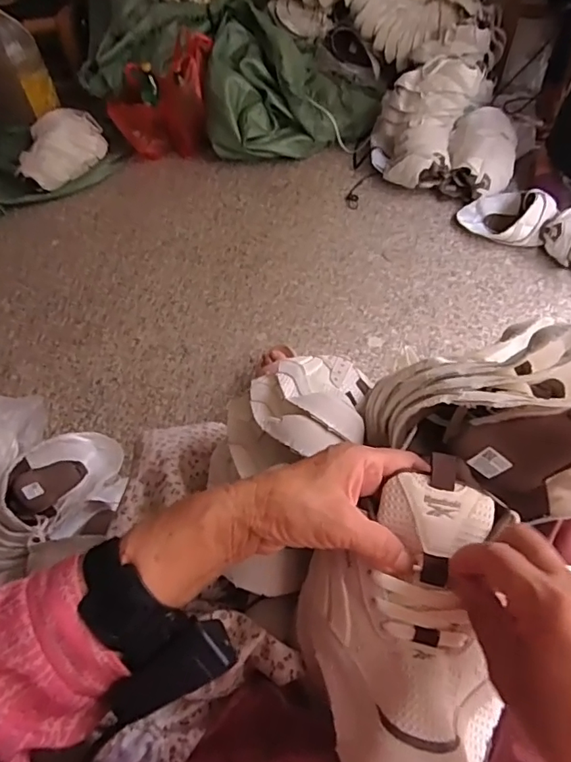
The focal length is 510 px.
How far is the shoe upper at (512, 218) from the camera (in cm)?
126.5
